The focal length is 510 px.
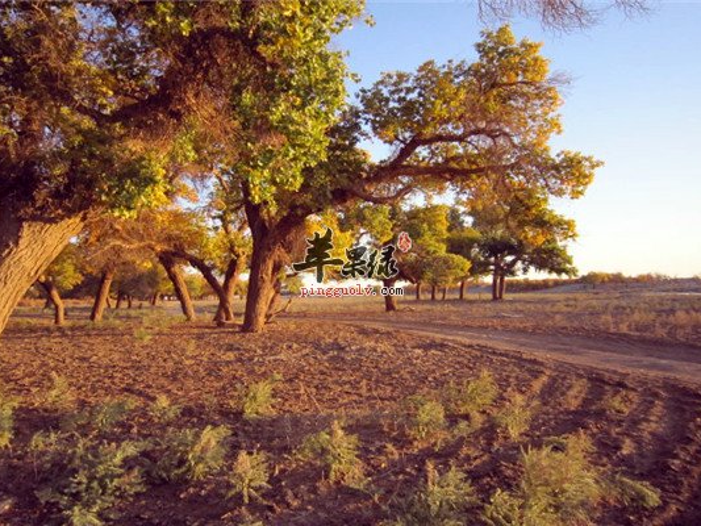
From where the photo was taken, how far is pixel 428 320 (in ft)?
67.3

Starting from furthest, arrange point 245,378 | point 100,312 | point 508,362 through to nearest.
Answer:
1. point 100,312
2. point 508,362
3. point 245,378

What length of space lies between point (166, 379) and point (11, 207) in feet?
9.50

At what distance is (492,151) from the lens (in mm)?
10058

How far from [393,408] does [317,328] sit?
9700 millimetres

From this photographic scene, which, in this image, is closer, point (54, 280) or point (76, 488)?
point (76, 488)

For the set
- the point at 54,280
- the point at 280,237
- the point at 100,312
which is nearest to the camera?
the point at 280,237

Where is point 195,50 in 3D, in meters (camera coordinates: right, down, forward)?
(-1.92, -2.63, 6.29)

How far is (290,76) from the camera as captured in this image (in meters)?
6.14

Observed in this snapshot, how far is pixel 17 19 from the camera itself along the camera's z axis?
5894 millimetres

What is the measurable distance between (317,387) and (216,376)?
1.60 meters

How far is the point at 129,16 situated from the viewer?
19.9 feet

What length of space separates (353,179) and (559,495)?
8.03m

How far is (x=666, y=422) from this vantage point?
5395 mm

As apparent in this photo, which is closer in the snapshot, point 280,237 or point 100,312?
point 280,237

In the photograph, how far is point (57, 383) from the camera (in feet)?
18.5

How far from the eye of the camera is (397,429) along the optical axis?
4.81 meters

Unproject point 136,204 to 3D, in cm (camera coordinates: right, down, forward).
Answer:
(-242, -66, 573)

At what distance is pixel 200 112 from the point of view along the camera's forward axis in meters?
6.32

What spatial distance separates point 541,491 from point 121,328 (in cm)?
1387

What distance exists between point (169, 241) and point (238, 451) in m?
11.9

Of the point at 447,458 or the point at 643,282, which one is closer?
the point at 447,458

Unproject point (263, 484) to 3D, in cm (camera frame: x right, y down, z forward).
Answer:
(-60, 154, 353)
